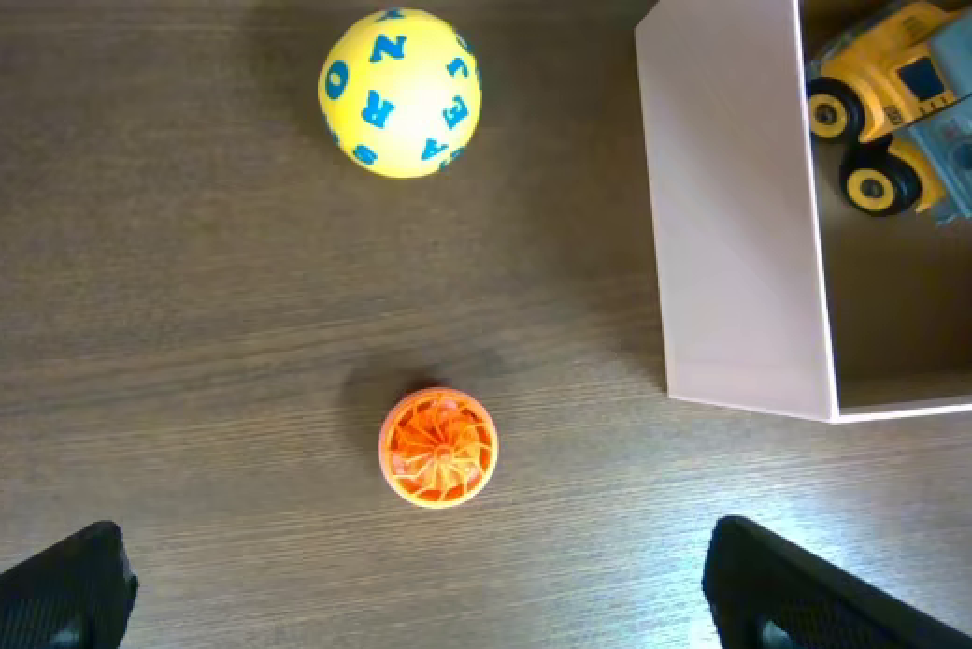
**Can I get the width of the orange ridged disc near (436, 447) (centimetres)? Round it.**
5

